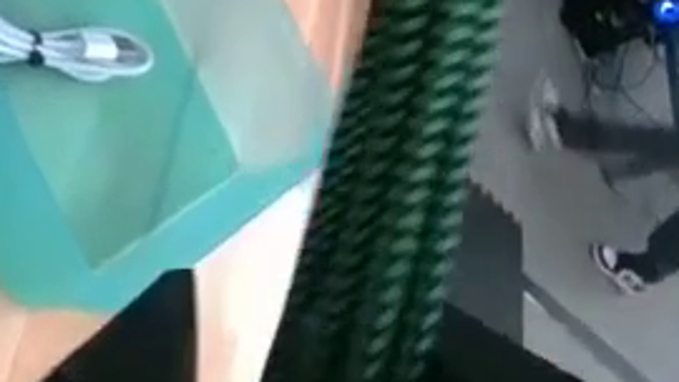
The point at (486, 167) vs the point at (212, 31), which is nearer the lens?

point at (212, 31)

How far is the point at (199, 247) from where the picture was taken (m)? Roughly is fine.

0.3

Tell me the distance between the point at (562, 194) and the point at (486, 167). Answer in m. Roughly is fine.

0.5

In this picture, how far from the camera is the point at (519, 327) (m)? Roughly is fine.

2.6

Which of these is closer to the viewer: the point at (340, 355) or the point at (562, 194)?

point at (340, 355)

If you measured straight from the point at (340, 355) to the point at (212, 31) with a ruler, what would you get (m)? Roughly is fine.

0.4

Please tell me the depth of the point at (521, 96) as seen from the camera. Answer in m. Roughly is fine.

3.2

